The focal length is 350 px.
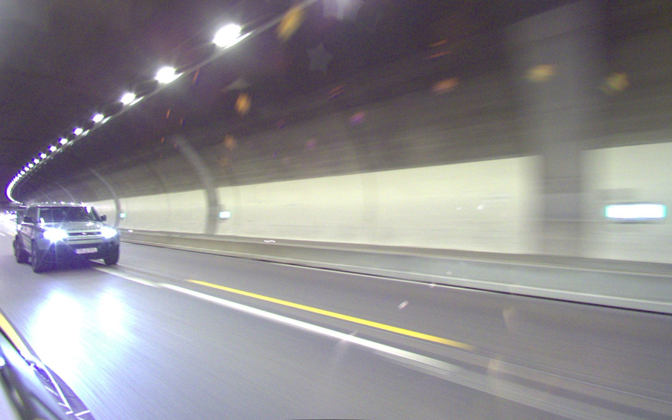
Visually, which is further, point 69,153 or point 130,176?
point 69,153

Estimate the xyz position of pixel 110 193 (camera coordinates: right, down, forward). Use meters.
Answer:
(-23.60, -1.64, 37.36)

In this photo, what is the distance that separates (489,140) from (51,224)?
14.0m

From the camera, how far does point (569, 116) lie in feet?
31.8

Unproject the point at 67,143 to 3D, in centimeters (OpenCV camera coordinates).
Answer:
(-2234, -539, 2958)

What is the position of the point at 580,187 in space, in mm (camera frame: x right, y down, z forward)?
(7169, -599, 10007)

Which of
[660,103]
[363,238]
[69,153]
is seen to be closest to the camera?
[660,103]

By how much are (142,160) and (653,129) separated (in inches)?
1147

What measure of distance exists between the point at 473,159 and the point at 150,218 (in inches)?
1100

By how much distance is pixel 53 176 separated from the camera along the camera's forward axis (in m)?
47.0

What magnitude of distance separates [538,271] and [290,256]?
20.2ft

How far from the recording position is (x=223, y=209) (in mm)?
22572

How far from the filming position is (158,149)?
24047 mm

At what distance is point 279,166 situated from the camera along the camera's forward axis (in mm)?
18022

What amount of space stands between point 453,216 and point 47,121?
28.6 m

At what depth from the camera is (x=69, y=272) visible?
29.0 ft

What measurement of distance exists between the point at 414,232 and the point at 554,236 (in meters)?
4.53

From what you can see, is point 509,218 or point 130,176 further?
point 130,176

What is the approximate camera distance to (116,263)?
10341mm

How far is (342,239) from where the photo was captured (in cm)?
1544

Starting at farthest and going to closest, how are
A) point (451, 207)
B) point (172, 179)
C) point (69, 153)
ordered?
point (69, 153) → point (172, 179) → point (451, 207)

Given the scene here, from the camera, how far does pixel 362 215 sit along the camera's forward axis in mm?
15084
